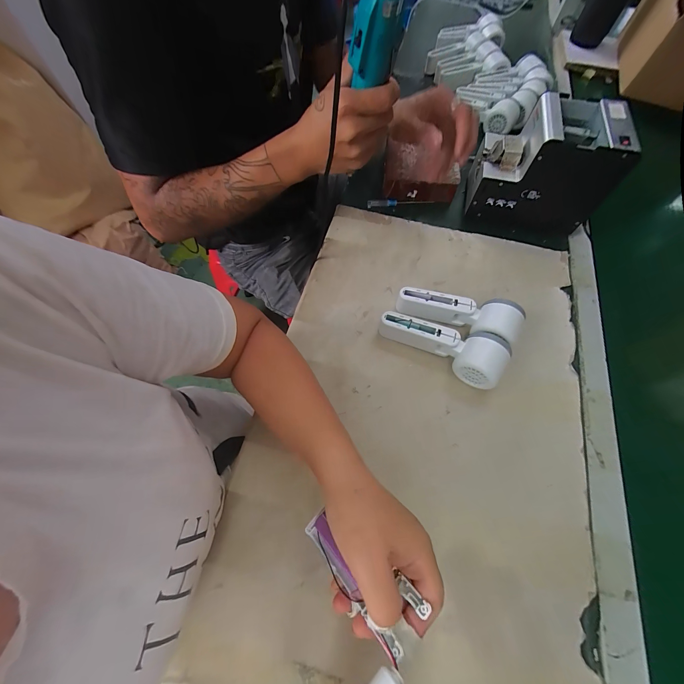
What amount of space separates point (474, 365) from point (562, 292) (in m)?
0.227

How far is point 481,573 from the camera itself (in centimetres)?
30.5

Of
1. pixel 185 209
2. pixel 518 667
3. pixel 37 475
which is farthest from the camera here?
pixel 185 209

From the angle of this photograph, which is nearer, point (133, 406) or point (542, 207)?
point (133, 406)

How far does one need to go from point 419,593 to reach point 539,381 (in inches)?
12.28

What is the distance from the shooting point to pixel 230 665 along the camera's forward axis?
269mm

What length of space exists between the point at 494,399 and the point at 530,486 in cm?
10.5

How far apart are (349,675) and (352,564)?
184 millimetres

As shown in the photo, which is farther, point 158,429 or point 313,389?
point 313,389

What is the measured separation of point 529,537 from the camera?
31.8 cm

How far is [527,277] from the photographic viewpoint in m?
0.461

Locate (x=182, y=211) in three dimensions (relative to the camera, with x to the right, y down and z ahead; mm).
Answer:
(-223, -183, 411)

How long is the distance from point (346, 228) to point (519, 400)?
1.238 feet

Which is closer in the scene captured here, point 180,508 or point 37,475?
point 37,475

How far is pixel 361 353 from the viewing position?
16.16 inches

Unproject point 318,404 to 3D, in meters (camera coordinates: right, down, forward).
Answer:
(-0.021, 0.057, 0.267)

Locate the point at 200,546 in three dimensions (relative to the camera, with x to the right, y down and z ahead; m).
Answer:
(-0.104, 0.150, 0.216)

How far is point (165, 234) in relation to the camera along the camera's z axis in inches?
17.79

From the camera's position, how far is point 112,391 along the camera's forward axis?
0.181m

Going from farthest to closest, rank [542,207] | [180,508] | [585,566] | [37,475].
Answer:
[542,207]
[585,566]
[180,508]
[37,475]

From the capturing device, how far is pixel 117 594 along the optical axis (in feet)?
0.579

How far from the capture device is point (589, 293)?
18.00 inches

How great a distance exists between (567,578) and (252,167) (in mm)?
594
